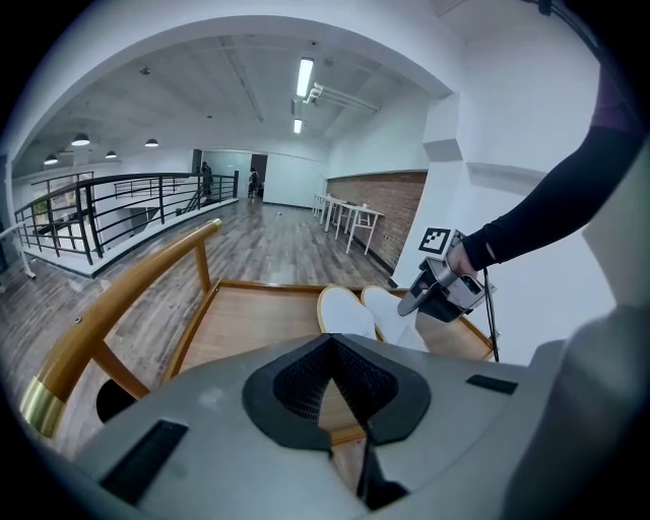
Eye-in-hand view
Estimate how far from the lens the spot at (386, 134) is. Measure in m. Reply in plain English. The spot at (386, 134) sits 2.07 metres from the camera.
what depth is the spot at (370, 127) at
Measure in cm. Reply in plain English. The camera sees the spot at (370, 127) at a depth of 254 centimetres.
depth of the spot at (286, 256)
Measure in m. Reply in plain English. The camera sees the spot at (286, 256) at a depth of 2.01 metres.
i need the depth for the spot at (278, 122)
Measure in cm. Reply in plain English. The distance from the camera to the spot at (278, 122) is 422 centimetres.
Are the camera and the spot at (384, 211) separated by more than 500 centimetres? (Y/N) N
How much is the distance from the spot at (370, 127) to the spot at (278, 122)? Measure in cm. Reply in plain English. Measured point to point, the spot at (370, 127) and the spot at (278, 122) are 378 centimetres apart.
